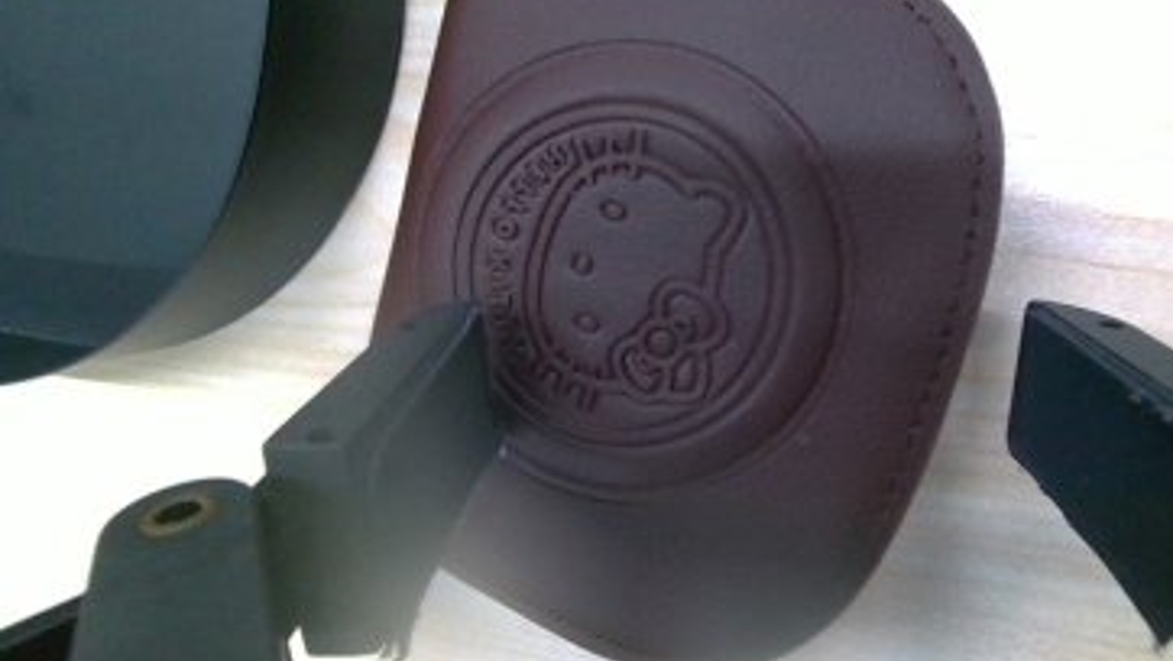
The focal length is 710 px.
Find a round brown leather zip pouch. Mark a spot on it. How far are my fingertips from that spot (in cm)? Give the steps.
Where the fingertips would meet: at (741, 335), depth ≈ 11.2 cm
Round brown leather zip pouch: at (704, 189), depth ≈ 9.4 cm
Ahead = object depth − fingertip depth = 9.4 − 11.2 = -1.8 cm
Right of the fingertips ≈ -0.6 cm
Down from the fingertips ≈ -2.1 cm
Distance = √(ahead² + right² + down²) = √((-1.8)² + (-0.6)² + (-2.1)²) = 2.8 cm
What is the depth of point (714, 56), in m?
0.092
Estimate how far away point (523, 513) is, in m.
0.106
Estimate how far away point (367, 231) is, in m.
0.134
